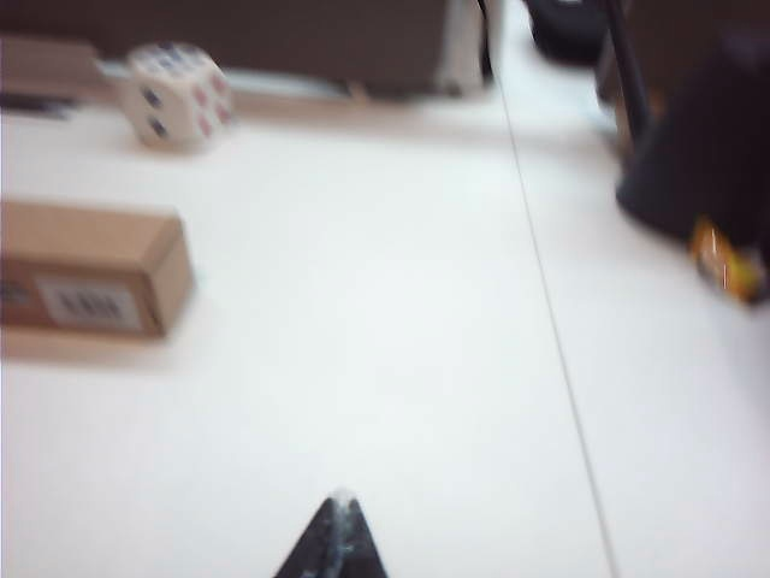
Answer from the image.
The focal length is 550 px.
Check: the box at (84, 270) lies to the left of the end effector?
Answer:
yes
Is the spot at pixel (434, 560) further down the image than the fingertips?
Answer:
Yes.
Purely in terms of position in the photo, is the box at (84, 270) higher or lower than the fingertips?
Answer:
The box at (84, 270) is higher in the photo.
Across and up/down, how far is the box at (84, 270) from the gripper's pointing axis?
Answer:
You'd move 18.6 centimeters to the left and 8.7 centimeters down.
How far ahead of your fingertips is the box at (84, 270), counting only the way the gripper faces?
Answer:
Around 23.0 centimeters to go.
